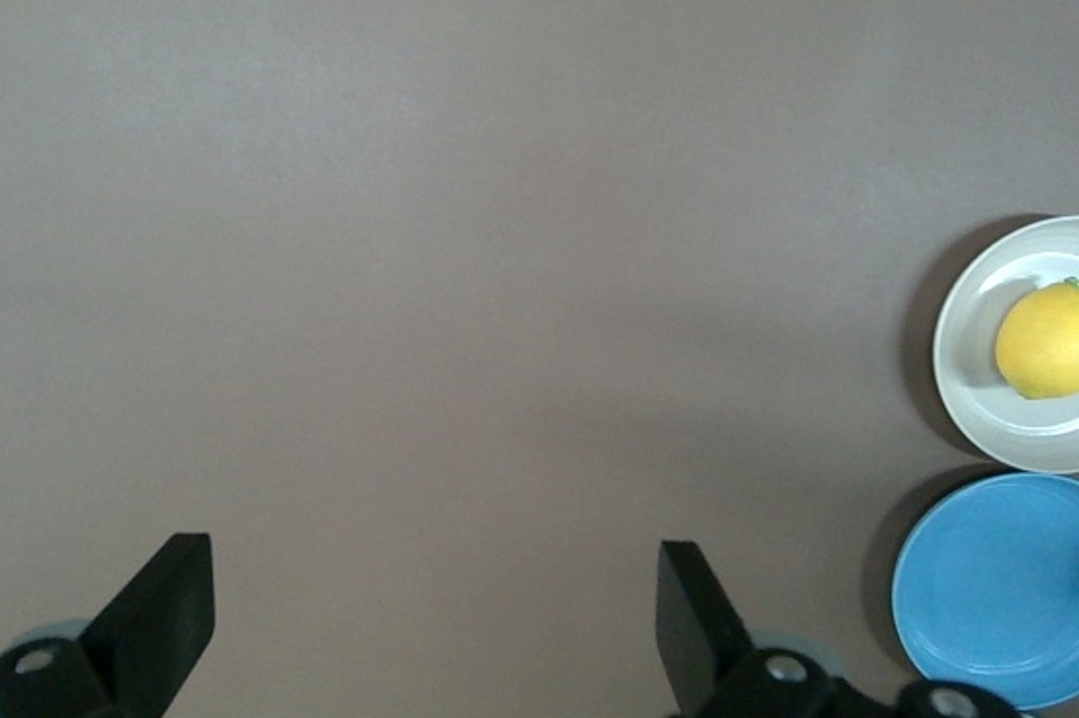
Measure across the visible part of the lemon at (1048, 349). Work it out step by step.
Real size ≈ 7.8 cm
Edges: (1048, 287), (1048, 397)
Apparent size = 397 − 287 = 110 px
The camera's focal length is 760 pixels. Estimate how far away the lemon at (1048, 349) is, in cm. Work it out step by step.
Depth = focal length × real size ÷ apparent size = 760 × 7.8 ÷ 110 = 53.9 cm
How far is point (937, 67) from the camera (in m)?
0.56
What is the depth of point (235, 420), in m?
0.61
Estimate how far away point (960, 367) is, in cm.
57.4
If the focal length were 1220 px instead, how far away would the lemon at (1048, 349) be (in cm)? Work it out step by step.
Depth = focal length × real size ÷ apparent size = 1220 × 7.8 ÷ 110 = 86.5 cm
